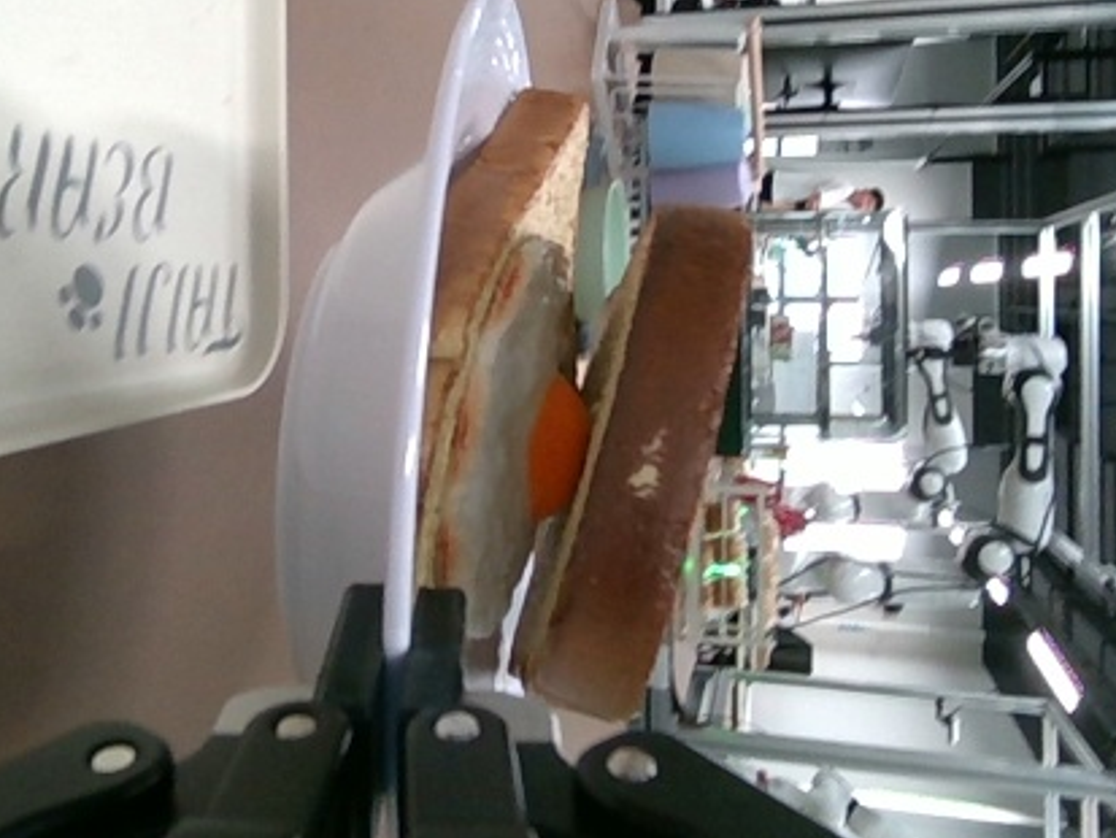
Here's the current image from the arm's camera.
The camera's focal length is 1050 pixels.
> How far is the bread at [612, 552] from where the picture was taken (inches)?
6.7
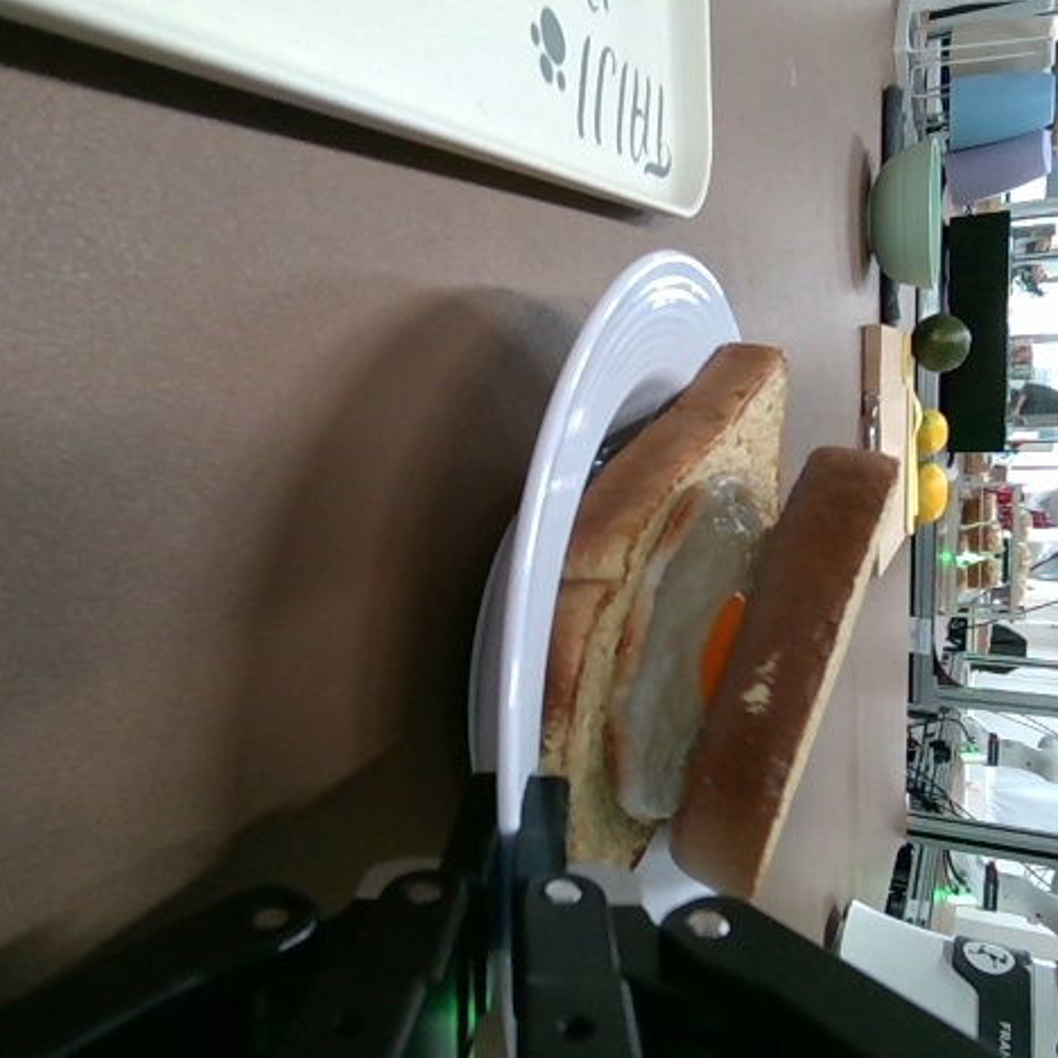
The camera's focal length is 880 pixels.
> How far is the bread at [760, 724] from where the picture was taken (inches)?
6.5
